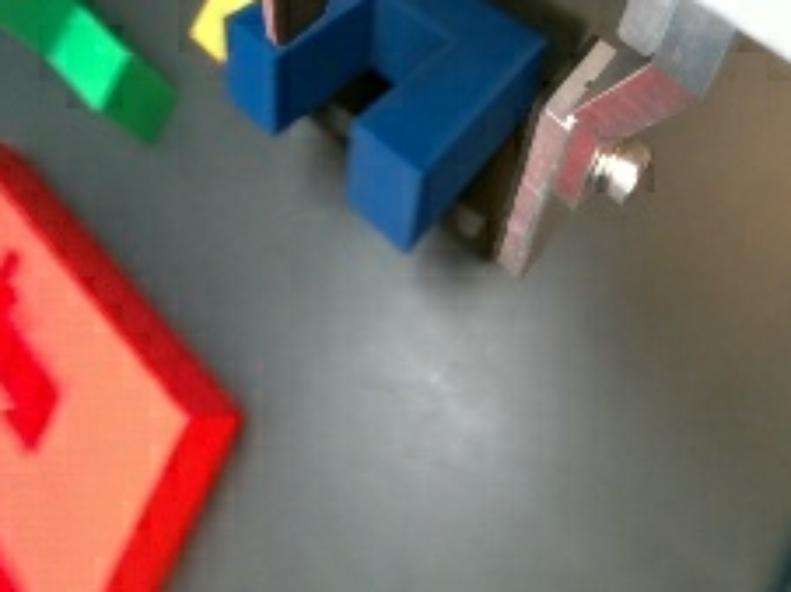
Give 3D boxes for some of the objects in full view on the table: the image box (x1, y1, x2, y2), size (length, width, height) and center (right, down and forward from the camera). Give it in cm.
- green block: [49, 7, 175, 140], [5.4, 3.2, 4.5], [-16.7, -10.7, 31.0] cm

